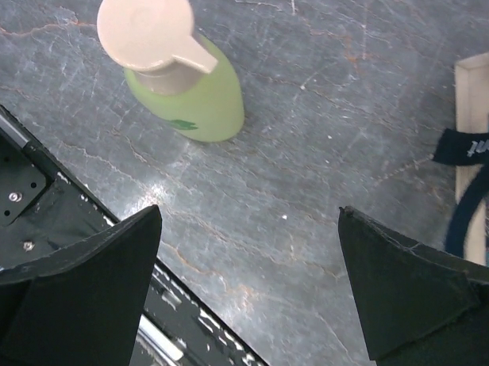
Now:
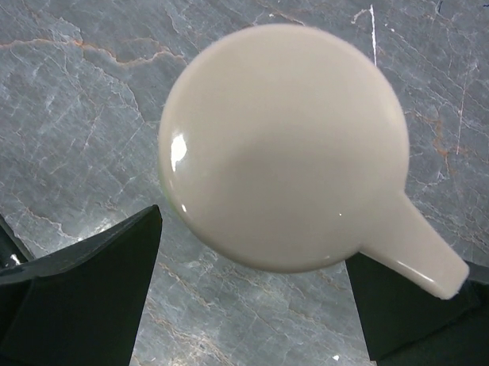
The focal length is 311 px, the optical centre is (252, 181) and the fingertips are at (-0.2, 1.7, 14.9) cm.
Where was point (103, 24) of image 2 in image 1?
[89, 5]
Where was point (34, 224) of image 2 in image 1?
[68, 151]
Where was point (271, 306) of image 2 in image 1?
[234, 186]
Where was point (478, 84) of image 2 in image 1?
[377, 1]
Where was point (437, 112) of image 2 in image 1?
[345, 29]
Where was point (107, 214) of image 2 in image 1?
[114, 138]
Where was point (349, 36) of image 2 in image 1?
out of view
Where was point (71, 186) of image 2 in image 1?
[88, 123]
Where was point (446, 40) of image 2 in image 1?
out of view
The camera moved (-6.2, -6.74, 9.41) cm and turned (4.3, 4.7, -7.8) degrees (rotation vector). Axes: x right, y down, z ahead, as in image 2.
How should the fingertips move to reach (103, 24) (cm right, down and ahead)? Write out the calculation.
Same point in image 1: (89, 5)
Lens distortion: small
Without the rotation = (89, 5) rotated by (-4.3, -4.7, 7.8) degrees = (87, 6)
Parallax in y = 6 - 24 = -18 px
Pixels from centre = 6 - 181 = -175 px
Depth = (focal length × move down - pixels from centre × move ahead) / parallax = (311 × (-6.74) - (-175) × 9.41) / (-18) = (-2096.14 - (-1646.75)) / (-18) = -449.39 / (-18) = 25.0 cm
Right of the camera ≈ -12.1 cm
Down from the camera ≈ -12.9 cm
From the fingertips = (right, down, depth) - fingertips = (-12.1, -12.9, 25.0) - (-0.2, 1.7, 14.9) = (-11.9, -14.6, 10.1) cm
Would closing now pinch that exact spot? no
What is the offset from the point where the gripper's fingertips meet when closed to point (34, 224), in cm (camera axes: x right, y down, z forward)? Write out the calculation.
Same point in image 1: (68, 151)
Lens distortion: small
Without the rotation = (68, 151) rotated by (-4.3, -4.7, 7.8) degrees = (38, 146)
Parallax in y = 146 - 224 = -78 px
Pixels from centre = 146 - 181 = -35 px
Depth = (focal length × move down - pixels from centre × move ahead) / parallax = (311 × (-6.74) - (-35) × 9.41) / (-78) = (-2096.14 - (-329.35)) / (-78) = -1766.79 / (-78) = 22.7 cm
Right of the camera ≈ -16.1 cm
Down from the camera ≈ 3.2 cm
From the fingertips = (right, down, depth) - fingertips = (-16.1, 3.2, 22.7) - (-0.2, 1.7, 14.9) = (-15.9, 1.5, 7.8) cm
Would closing now pinch that exact spot? no
